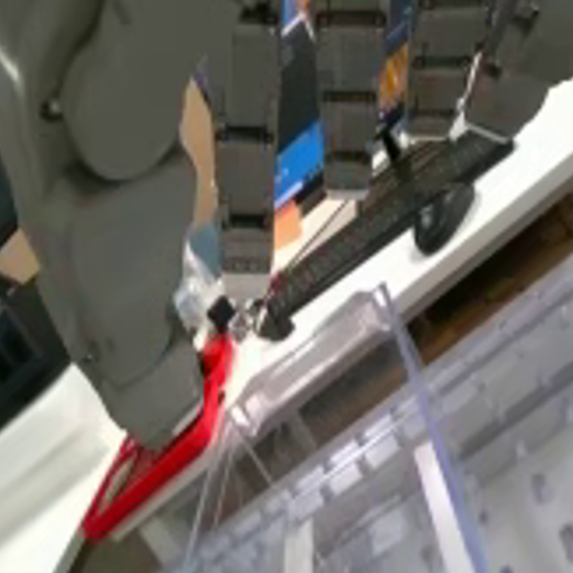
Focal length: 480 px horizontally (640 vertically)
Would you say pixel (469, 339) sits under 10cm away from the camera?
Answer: no
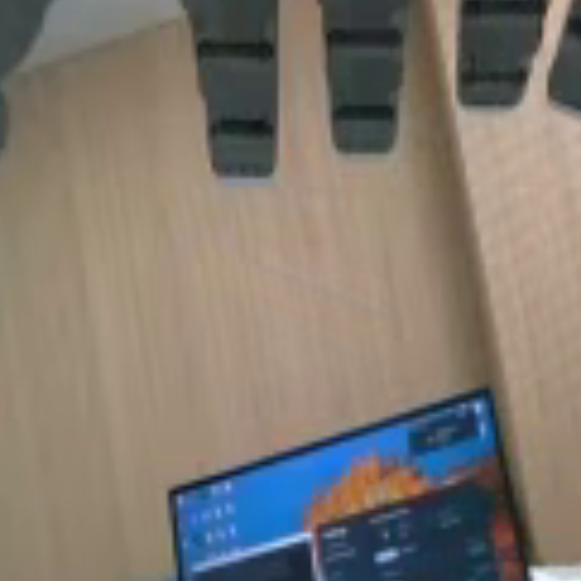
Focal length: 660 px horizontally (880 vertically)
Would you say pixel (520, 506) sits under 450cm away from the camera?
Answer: yes
